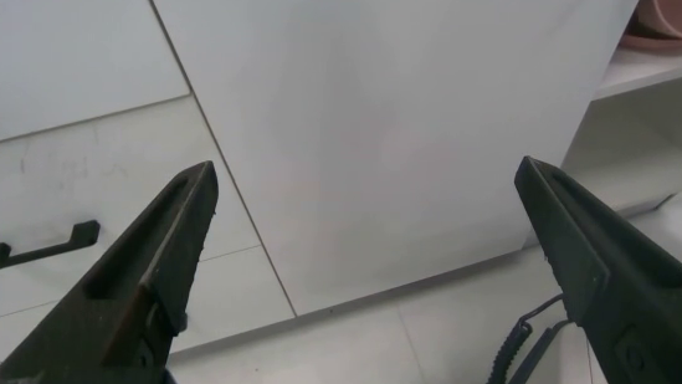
The distance from the camera to point (x=329, y=118) is 0.370 meters.
The distance from the camera to point (x=301, y=136) comes out to 0.375 meters.
Looking through the camera, the closed cabinet door seen at (x=415, y=111) is about 0.393 meters away.
A string stretched from the closed cabinet door seen at (x=415, y=111) to point (x=329, y=118) would measure 0.086 meters.
Comparing point (x=34, y=138) with point (x=599, y=276), the object at greater depth is point (x=34, y=138).
Seen from the camera, point (x=615, y=363) lies at a depth of 0.084 meters.
The segment joining point (x=599, y=276) and point (x=615, y=363) has a length of 0.018 meters.
Point (x=100, y=351) has a depth from the camera of 0.067 meters.
